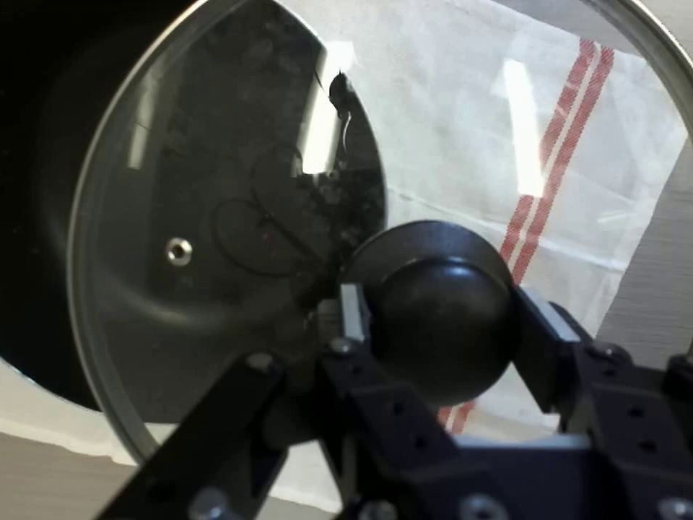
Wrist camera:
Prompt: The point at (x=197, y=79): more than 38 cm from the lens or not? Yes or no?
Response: no

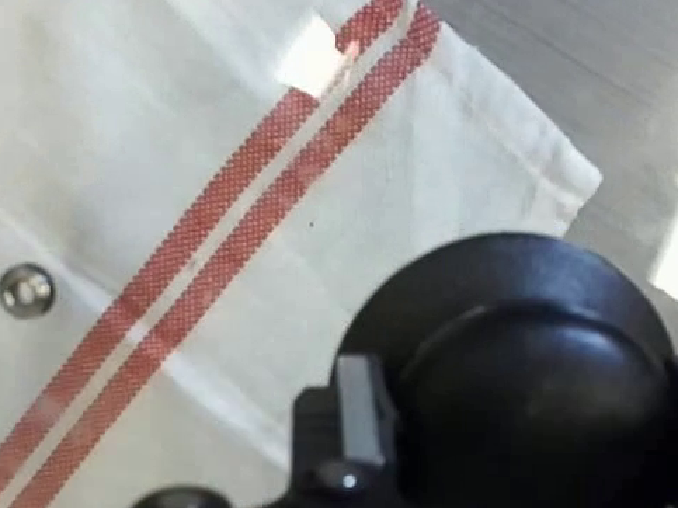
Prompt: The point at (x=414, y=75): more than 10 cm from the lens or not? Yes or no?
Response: yes

